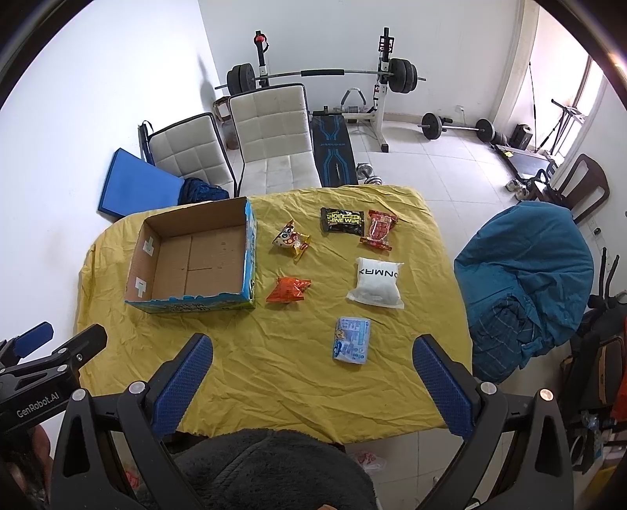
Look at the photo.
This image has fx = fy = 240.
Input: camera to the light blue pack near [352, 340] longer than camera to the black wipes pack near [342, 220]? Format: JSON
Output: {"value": false}
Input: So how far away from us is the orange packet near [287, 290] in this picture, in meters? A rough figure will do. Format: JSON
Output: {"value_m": 0.51}
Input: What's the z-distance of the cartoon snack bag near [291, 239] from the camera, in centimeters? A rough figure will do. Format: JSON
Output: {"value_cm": 58}
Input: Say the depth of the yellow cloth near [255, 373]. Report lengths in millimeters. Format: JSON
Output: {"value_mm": 474}
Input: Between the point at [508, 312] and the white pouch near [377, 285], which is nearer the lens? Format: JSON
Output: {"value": "white pouch near [377, 285]"}
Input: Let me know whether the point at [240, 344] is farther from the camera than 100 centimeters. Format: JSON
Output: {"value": false}
